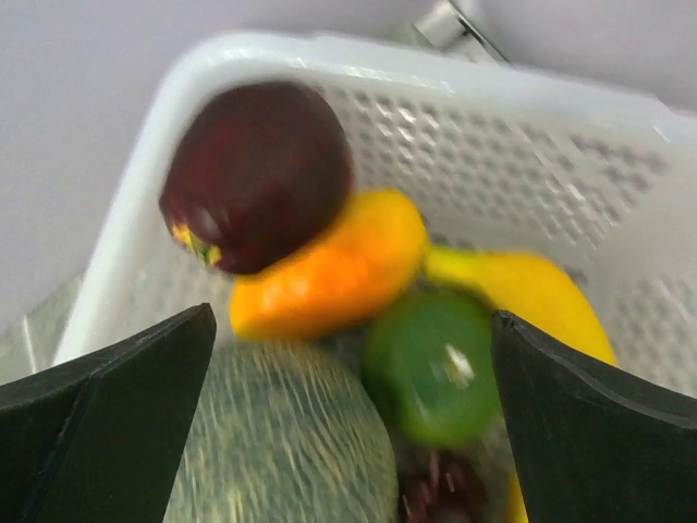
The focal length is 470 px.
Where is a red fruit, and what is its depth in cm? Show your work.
Pixel: (257, 187)
Endpoints: (200, 254), (319, 95)
Span in pixels = sqrt((319 - 200)**2 + (254 - 95)**2) = 199 px
True span ~ 8.3 cm
Depth = focal length * true span / span in pixels = 470 * 8.3 / 199 = 19.6 cm
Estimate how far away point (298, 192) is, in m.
0.19
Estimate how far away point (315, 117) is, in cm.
19.2
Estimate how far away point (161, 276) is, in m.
0.21
